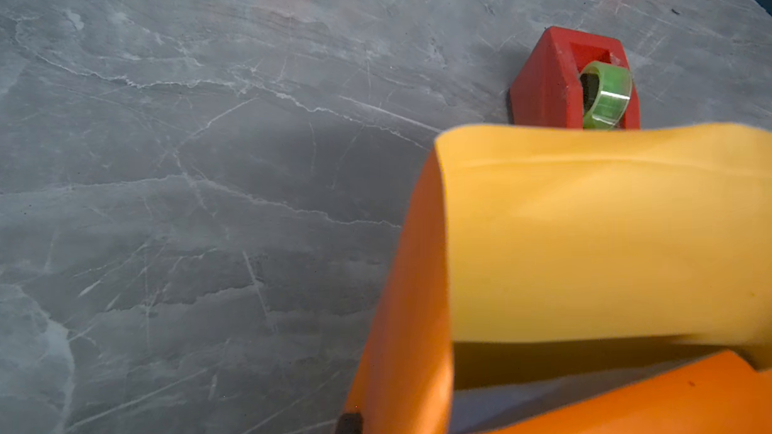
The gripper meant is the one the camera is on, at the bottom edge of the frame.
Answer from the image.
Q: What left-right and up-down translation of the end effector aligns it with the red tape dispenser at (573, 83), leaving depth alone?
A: Right: 13.5 cm, up: 2.3 cm.
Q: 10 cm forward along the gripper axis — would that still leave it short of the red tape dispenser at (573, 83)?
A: Yes.
